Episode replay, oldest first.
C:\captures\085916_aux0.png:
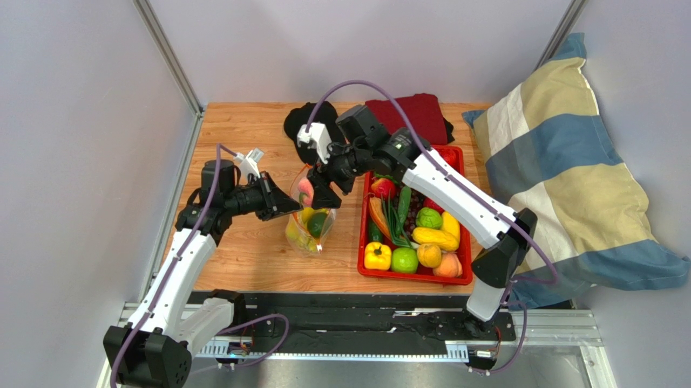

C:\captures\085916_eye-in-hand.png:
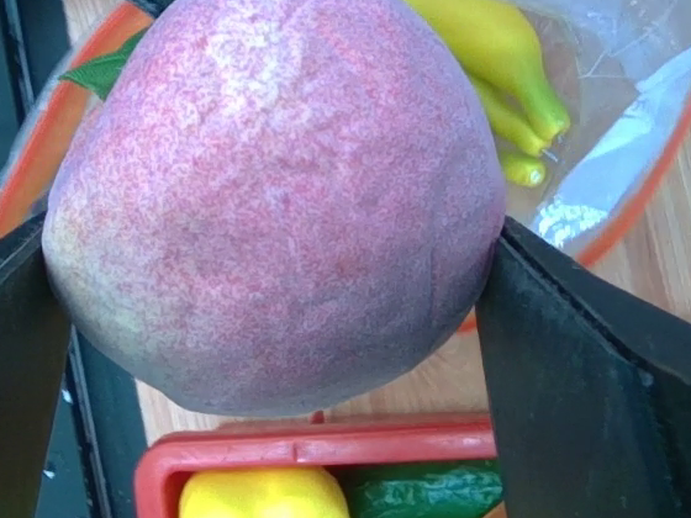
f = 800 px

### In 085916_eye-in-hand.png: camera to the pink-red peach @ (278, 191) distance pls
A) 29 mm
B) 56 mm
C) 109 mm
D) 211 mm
C

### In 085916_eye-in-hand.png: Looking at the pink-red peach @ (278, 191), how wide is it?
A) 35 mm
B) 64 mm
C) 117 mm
B

